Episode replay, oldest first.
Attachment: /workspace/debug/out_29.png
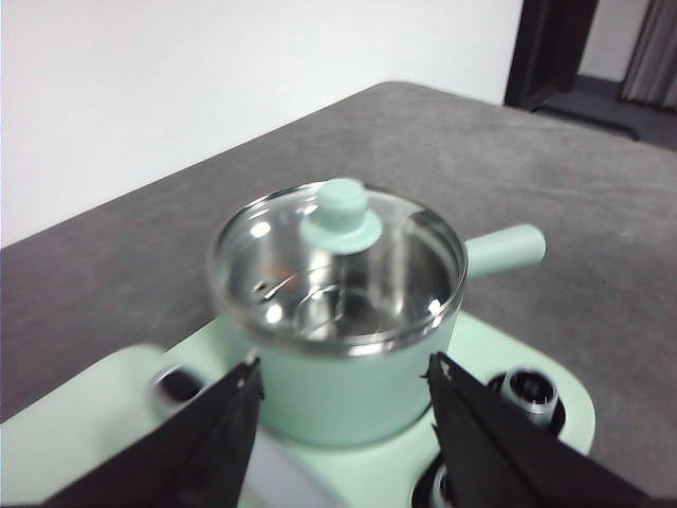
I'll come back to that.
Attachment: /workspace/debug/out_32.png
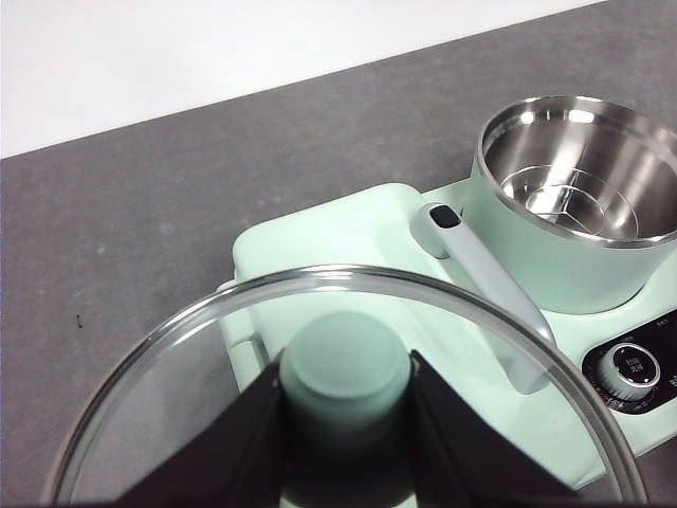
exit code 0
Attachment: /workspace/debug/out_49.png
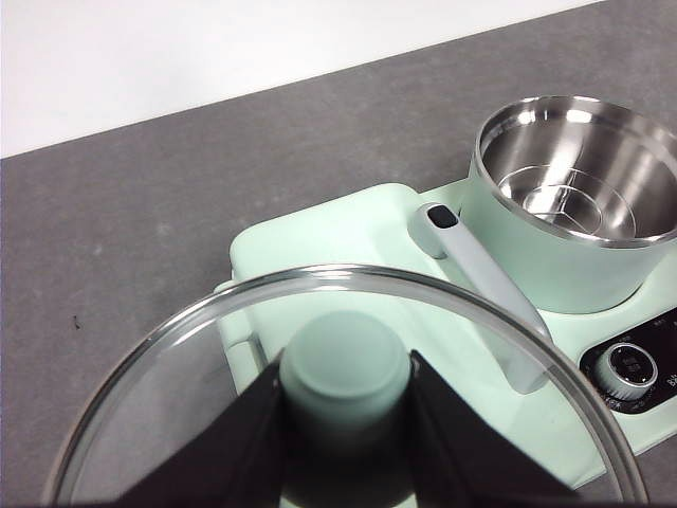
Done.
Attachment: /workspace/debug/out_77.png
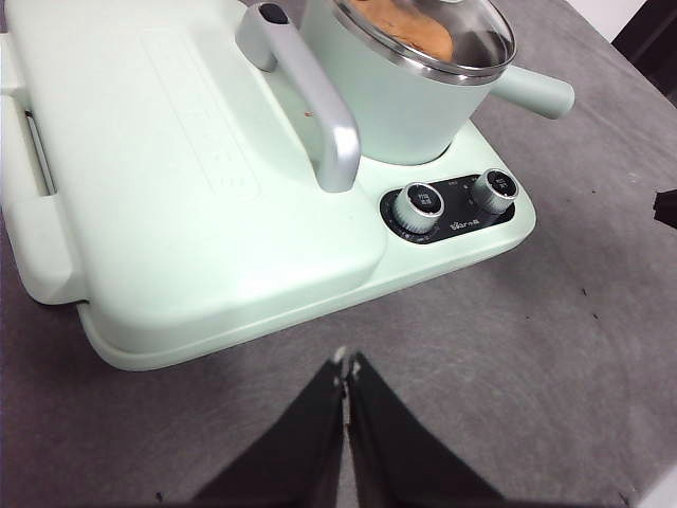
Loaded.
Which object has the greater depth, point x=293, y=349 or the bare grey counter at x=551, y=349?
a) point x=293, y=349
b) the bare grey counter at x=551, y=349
b
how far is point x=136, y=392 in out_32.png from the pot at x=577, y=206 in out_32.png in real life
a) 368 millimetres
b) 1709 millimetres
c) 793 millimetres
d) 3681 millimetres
a
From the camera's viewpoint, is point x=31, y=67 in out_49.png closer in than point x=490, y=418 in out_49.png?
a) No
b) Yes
a
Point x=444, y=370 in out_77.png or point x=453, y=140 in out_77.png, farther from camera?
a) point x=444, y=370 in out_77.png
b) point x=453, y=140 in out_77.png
b
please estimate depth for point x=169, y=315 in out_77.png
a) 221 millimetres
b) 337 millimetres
a
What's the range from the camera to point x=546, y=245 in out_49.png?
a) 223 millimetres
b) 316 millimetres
b
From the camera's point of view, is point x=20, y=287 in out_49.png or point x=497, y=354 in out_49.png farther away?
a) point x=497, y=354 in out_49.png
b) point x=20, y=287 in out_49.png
b
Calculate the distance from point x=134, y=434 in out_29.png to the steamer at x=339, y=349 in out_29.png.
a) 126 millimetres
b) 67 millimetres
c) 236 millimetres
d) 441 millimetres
a
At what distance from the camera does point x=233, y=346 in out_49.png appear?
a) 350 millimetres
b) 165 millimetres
b
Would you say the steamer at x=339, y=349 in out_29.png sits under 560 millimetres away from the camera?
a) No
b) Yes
b
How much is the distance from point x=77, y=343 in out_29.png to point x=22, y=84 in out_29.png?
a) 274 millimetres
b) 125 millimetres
a
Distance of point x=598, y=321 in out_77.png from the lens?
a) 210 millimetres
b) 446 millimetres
b
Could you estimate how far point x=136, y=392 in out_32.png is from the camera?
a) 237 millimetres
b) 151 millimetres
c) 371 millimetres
b
